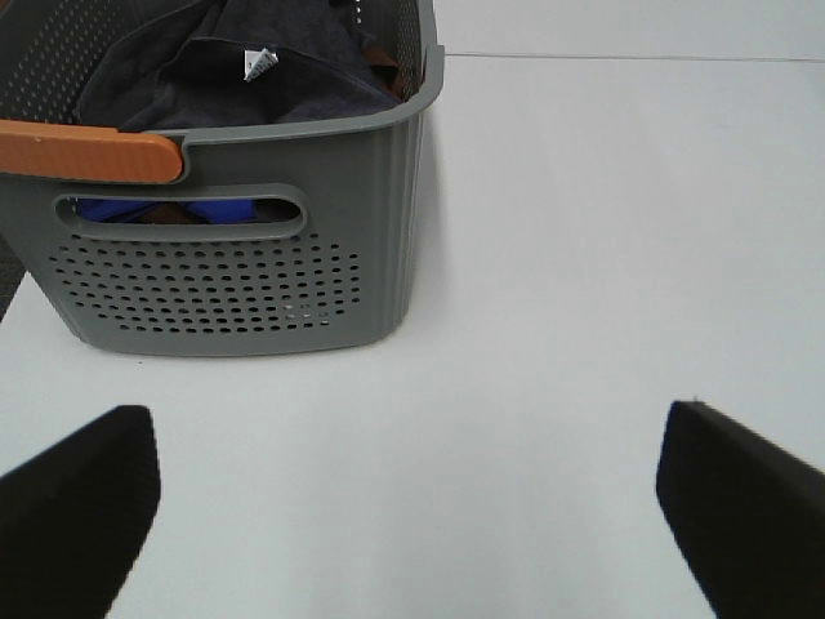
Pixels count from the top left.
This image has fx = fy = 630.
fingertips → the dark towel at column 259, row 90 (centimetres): 41.4
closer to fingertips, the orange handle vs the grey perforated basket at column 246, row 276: orange handle
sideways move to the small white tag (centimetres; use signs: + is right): -9.8
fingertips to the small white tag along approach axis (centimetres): 36.6
